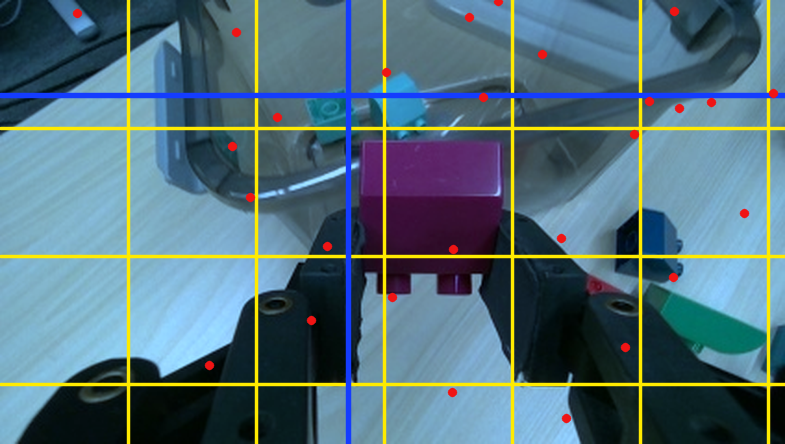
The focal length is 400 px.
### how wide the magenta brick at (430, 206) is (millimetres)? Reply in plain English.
33 mm, roughly.

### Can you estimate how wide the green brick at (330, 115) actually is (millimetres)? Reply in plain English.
Around 32 mm, I'd say.

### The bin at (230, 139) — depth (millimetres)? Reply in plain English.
The camera is 176 mm from the bin at (230, 139).

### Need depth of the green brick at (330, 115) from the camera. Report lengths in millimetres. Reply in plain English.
Around 290 mm.

